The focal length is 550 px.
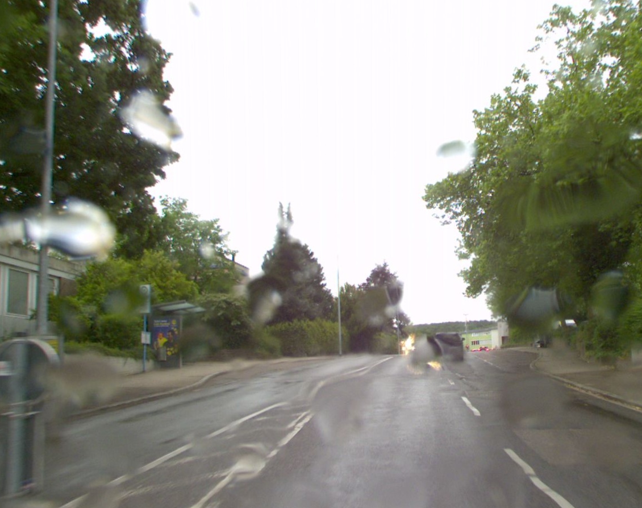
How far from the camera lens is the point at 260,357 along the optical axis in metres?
35.7

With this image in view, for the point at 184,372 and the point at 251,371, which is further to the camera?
the point at 251,371

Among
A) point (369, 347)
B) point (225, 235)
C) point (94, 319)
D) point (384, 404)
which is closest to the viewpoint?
point (384, 404)

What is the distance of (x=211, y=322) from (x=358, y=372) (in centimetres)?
1532

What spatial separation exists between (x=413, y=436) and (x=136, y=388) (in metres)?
10.7

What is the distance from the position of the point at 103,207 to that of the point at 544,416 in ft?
39.8

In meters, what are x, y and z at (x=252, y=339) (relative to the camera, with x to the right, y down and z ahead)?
(-4.23, 5.48, 35.51)

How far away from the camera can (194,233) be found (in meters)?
38.9

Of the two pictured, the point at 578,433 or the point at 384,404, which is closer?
the point at 578,433

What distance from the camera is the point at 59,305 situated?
76.0ft

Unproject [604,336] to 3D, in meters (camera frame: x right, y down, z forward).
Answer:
(10.45, 2.96, 18.98)

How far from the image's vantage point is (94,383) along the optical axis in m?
18.3

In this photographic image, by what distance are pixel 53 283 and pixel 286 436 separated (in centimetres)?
2130

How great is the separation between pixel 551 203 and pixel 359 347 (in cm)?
4580

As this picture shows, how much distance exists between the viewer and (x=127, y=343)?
22.4m

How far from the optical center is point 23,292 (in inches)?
958

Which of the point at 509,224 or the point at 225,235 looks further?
the point at 225,235

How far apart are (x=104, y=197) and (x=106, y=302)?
34.8ft

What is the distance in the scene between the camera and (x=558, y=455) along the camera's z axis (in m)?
6.11

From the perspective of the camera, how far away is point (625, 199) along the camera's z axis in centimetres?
2026

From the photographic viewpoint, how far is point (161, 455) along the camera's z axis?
7.14 m

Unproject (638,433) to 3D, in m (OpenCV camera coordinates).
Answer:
(4.71, 2.60, 7.45)

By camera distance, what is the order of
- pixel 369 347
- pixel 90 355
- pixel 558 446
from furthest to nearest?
pixel 369 347
pixel 90 355
pixel 558 446
